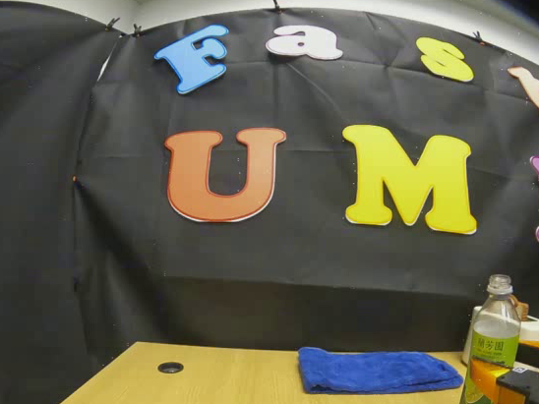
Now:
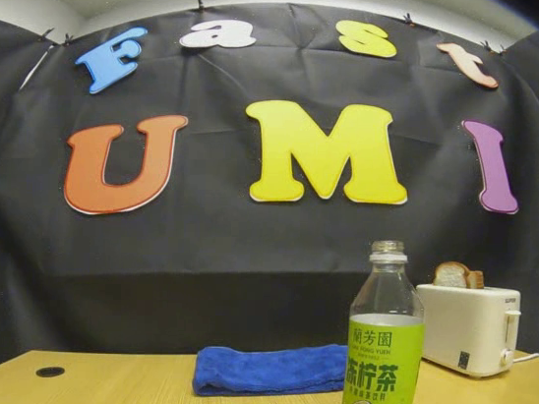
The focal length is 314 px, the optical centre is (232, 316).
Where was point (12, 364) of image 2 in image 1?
[128, 357]
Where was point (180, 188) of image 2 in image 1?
[282, 203]
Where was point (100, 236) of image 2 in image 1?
[209, 243]
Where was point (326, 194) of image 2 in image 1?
[410, 221]
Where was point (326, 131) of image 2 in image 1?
[413, 160]
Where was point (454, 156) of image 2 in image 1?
[520, 191]
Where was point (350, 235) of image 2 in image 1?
[427, 259]
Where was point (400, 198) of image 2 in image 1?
[471, 228]
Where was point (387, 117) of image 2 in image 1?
[466, 149]
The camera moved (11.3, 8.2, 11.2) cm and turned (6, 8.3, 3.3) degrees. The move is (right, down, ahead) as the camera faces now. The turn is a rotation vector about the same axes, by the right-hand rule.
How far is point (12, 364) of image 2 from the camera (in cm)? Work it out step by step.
Match in image 1: (128, 357)
Lens distortion: too large to triangulate
Depth by eye ≈ 51.4 cm
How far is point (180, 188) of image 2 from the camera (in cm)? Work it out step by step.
Match in image 1: (282, 203)
Lens distortion: too large to triangulate
Depth by eye ≈ 60.1 cm
